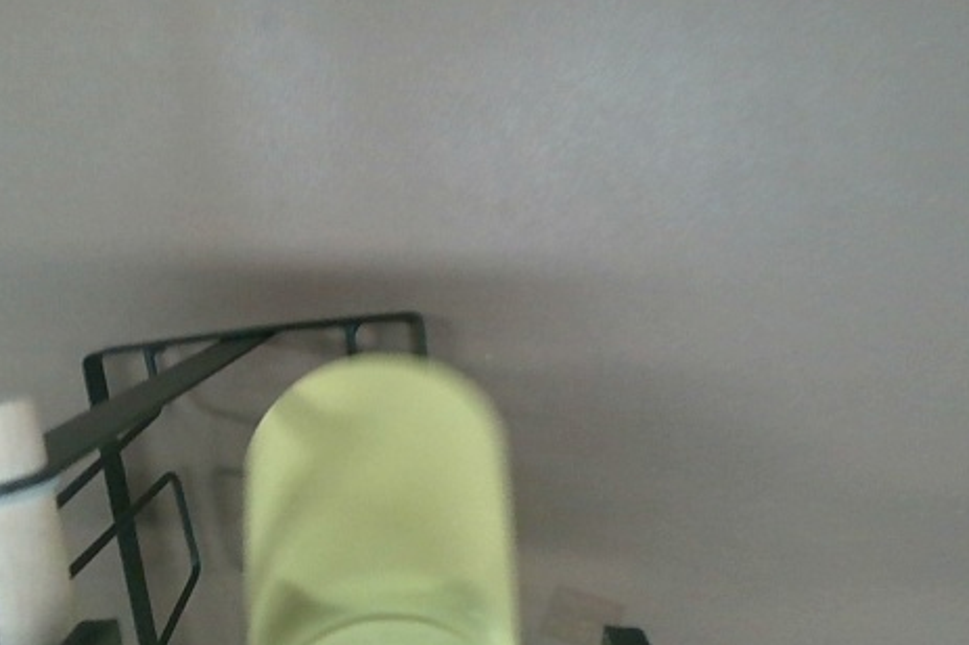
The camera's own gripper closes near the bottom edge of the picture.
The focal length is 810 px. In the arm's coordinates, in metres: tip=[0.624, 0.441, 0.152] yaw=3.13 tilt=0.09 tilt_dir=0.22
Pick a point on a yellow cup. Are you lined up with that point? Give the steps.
Yellow cup: pixel (379, 576)
Spot straight below the gripper: (370, 643)
Gap right in the image ≈ 0.001 m
Gap up in the image ≈ 0.012 m
Image right, in the arm's axes = (cos(yaw), sin(yaw)) = (cos(3.13), sin(3.13)) = (-1.000, 0.012)
Image up, in the arm's axes = (-sin(yaw), cos(yaw)) = (-0.012, -1.000)
Move = gap right × image right + gap up × image up = 0.001 × (-1.000, 0.012) + 0.012 × (-0.012, -1.000) = (-0.001, -0.012) m
Target = tip + move = (0.624, 0.441) + (-0.001, -0.012) = (0.623, 0.429) m
Length of the move = √((-0.001)² + (-0.012)²) = 0.012 m
Lined up (within 0.02 m)? 0.012 < 0.02, so yes
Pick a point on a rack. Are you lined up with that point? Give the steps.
Rack: pixel (122, 509)
Spot straight below the gripper: (370, 643)
Gap right in the image ≈ -0.122 m
Gap up in the image ≈ -0.025 m (measured in the arm's xy plane; from this camera angle, the point appears above the landing spot)
Image right, in the arm's axes = (cos(yaw), sin(yaw)) = (cos(3.13), sin(3.13)) = (-1.000, 0.012)
Image up, in the arm's axes = (-sin(yaw), cos(yaw)) = (-0.012, -1.000)
Move = gap right × image right + gap up × image up = -0.122 × (-1.000, 0.012) + (-0.025) × (-0.012, -1.000) = (0.122, 0.024) m
Target = tip + move = (0.624, 0.441) + (0.122, 0.024) = (0.746, 0.465) m
Length of the move = √(0.122² + 0.024²) = 0.124 m
Lined up (within 0.02 m)? 0.124 ≥ 0.02, so no
